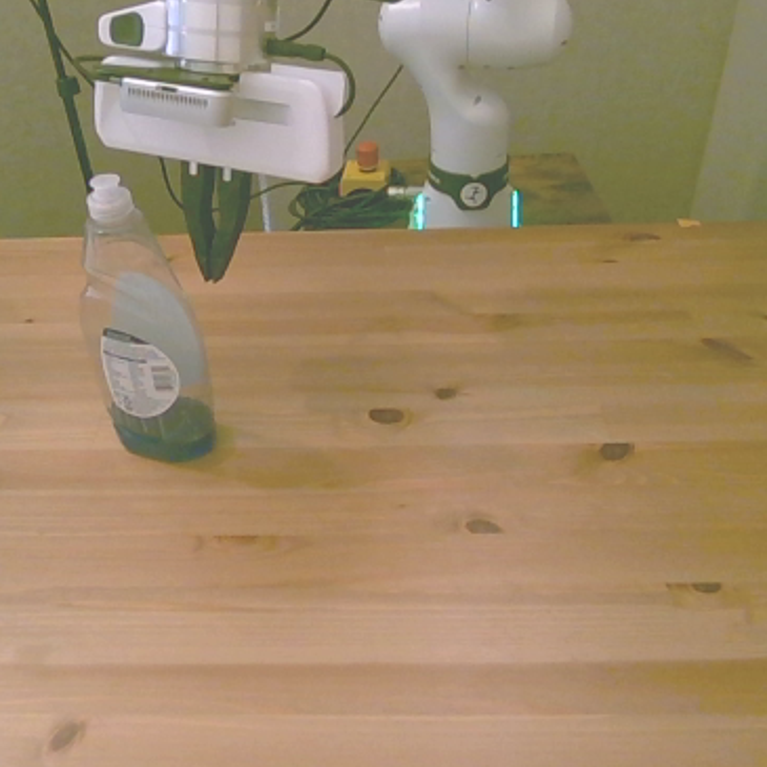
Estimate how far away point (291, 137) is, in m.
0.593
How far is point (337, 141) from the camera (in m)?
0.603
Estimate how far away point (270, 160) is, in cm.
60.5
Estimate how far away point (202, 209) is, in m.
0.650
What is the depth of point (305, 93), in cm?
57.7
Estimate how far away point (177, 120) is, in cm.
62.1
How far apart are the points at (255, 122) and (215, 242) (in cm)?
10.8
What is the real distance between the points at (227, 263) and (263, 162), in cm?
10.3
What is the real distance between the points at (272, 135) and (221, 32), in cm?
7.9
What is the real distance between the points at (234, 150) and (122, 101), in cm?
10.0
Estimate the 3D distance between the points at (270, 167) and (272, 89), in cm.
5.7
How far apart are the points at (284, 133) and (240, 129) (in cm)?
3.6
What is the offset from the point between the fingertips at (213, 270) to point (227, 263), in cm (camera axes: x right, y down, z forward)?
1.3, -0.5, -0.6
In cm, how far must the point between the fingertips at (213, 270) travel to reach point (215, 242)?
3.2
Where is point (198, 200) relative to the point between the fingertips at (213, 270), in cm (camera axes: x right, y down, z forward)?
-0.7, -5.4, -3.1
